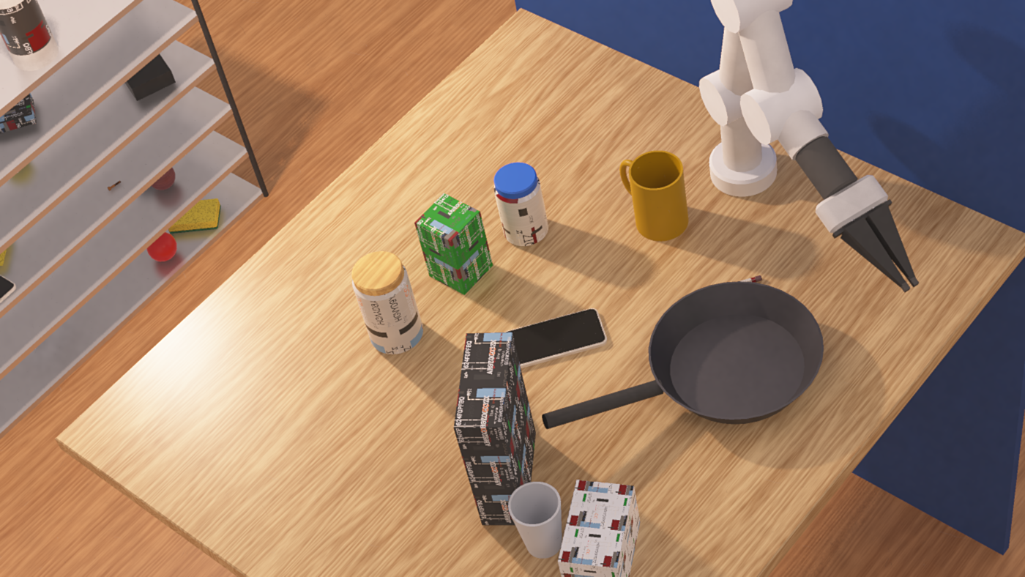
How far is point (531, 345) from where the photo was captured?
2.607 meters

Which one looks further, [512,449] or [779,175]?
[779,175]

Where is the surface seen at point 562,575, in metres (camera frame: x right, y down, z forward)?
(0.063, 0.363, 2.303)

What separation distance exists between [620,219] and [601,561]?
25.88 inches

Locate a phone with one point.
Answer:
[558, 337]

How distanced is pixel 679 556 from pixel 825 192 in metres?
0.520

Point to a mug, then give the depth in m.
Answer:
[657, 194], 2.630 m

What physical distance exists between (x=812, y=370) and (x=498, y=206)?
1.754 feet

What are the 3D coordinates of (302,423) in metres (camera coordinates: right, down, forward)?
(-0.298, 0.192, 2.588)

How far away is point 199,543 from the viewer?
8.160 ft

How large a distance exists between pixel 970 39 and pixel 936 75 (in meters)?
0.103

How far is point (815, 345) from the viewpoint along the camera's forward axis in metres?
2.504

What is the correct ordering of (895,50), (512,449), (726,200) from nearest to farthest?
(512,449) < (895,50) < (726,200)

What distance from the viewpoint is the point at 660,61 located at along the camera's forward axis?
2.925m

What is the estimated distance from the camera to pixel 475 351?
2335mm

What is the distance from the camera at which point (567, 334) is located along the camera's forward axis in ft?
8.567

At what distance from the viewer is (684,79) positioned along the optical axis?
2.916 m

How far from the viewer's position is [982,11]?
2373 mm

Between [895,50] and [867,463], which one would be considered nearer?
[895,50]
